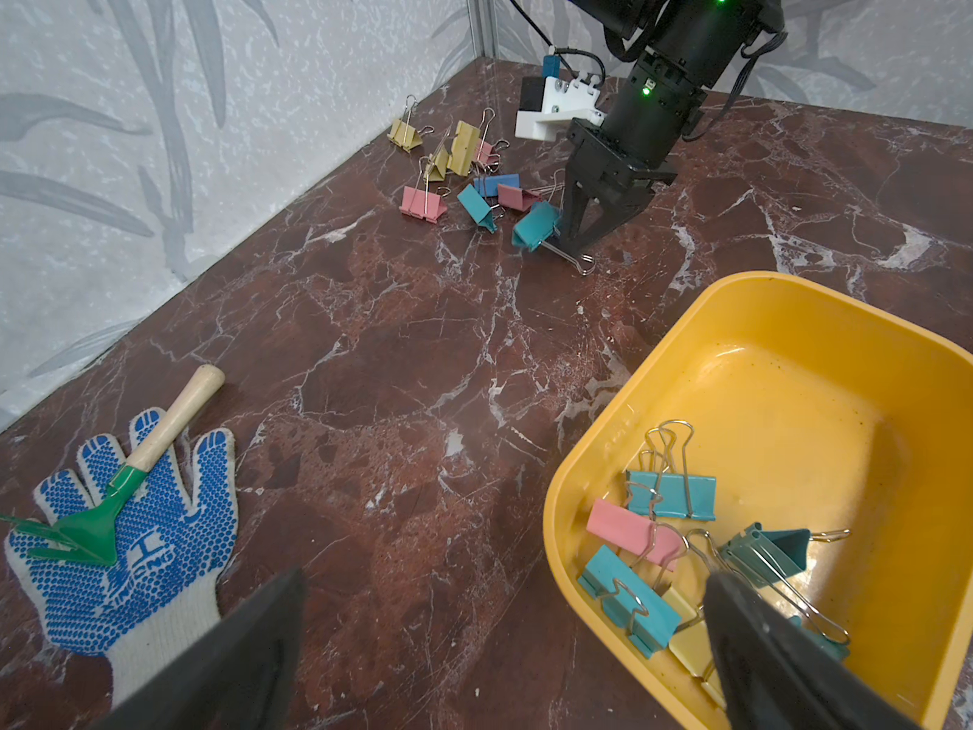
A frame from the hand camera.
Moving the teal clip near <535, 225> toward the glove near <128, 537>: is that a move to the left or to the right in this view?
(A) right (B) left
(B) left
Looking at the picture, is the teal clip near <535, 225> down or up from the glove near <128, 537>? Just say which.
(A) down (B) up
(B) up
